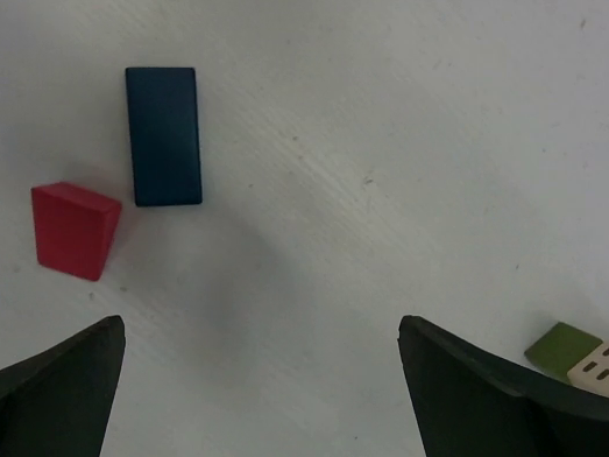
<question>Is the blue block @ (162, 93) within 2.2 cm of the gripper's line of approach? Answer in JSON.</question>
<answer>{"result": false}</answer>
<question>Is the red block @ (77, 218) within 3.5 cm of the gripper's line of approach? Answer in JSON.</question>
<answer>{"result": false}</answer>
<question>Camera view: the green block @ (566, 344) left or right of the gripper? Answer in JSON.</question>
<answer>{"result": "right"}</answer>
<question>Quick one: depth of the green block @ (566, 344) in cm? Answer in JSON.</question>
<answer>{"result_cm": 24.8}</answer>
